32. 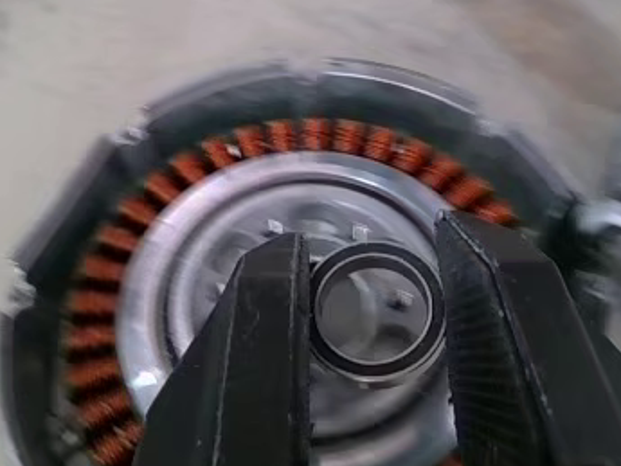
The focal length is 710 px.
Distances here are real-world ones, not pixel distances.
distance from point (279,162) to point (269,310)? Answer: Going straight from point (279,162) to point (269,310) covers 4.5 cm.
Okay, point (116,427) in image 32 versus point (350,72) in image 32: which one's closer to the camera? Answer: Of point (116,427) in image 32 and point (350,72) in image 32, the camera is closer to point (116,427) in image 32.
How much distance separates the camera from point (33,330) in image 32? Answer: Point (33,330) in image 32 is at a depth of 11.0 cm.
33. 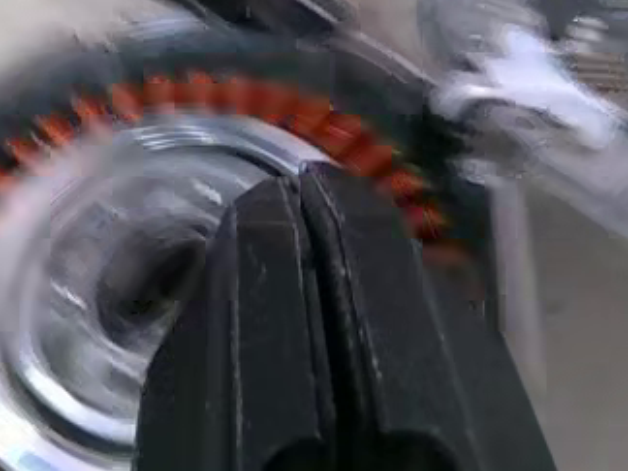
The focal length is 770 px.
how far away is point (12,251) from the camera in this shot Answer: From the viewpoint of this photo, point (12,251) is 10.0 cm away.
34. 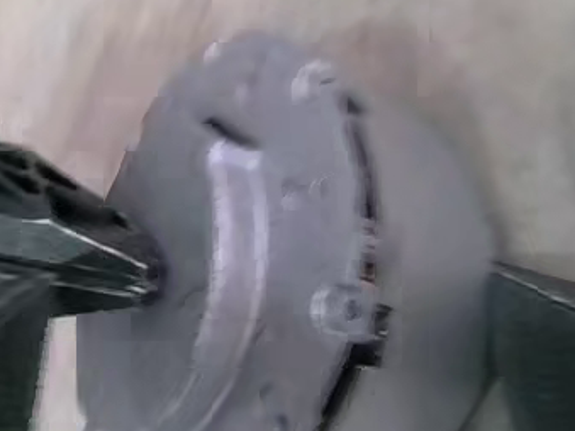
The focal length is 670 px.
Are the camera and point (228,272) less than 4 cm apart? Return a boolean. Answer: False
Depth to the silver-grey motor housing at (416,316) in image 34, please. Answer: Judging by eye, the silver-grey motor housing at (416,316) in image 34 is 9.4 cm from the camera.
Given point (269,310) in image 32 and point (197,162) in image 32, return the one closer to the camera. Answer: In the comparison between point (269,310) in image 32 and point (197,162) in image 32, the closer to the camera is point (269,310) in image 32.
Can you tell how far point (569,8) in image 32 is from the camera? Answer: Looking through the camera, point (569,8) in image 32 is about 16.7 cm away.
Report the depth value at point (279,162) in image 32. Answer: The distance between the camera and point (279,162) in image 32 comes out to 11.4 cm.
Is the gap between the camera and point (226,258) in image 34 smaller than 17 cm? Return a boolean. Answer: True
